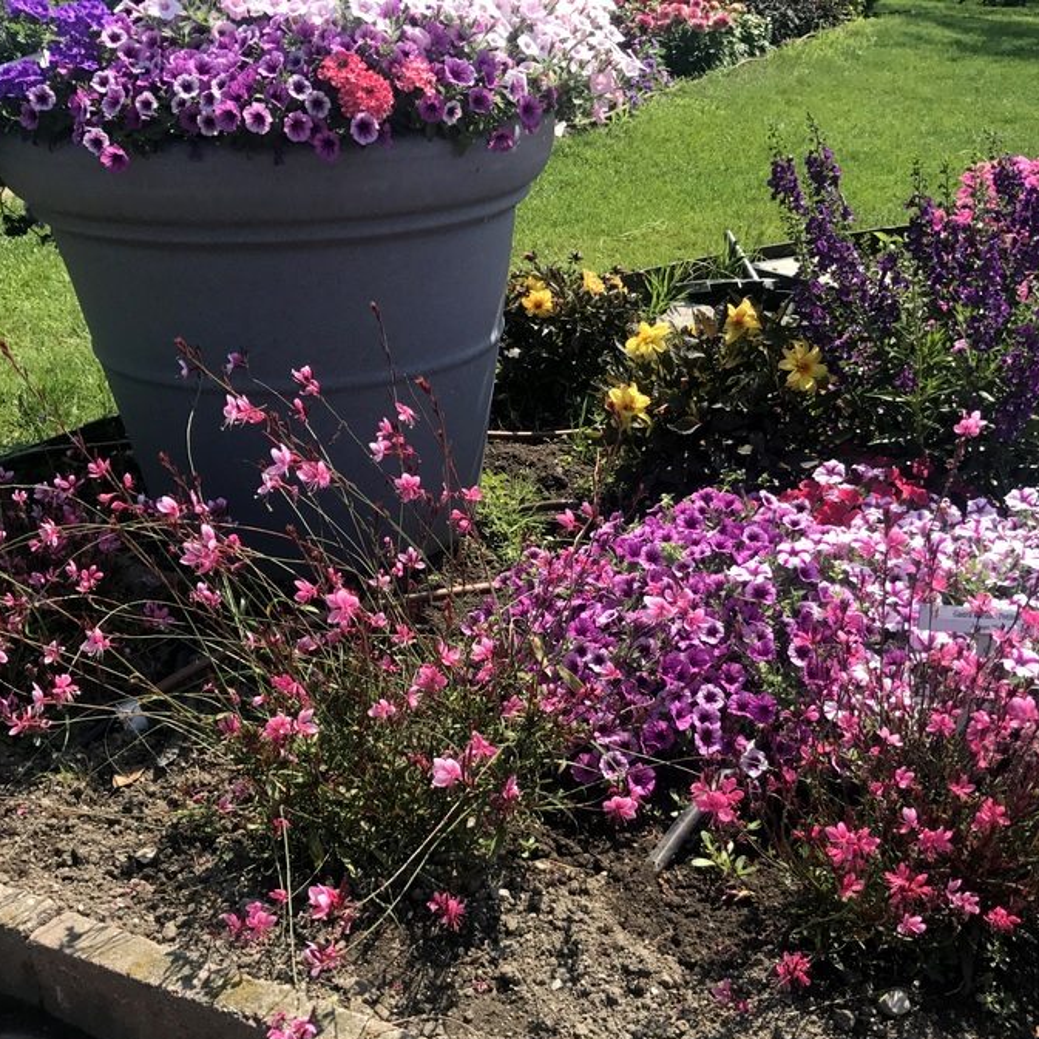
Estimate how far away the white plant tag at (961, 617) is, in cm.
300.0
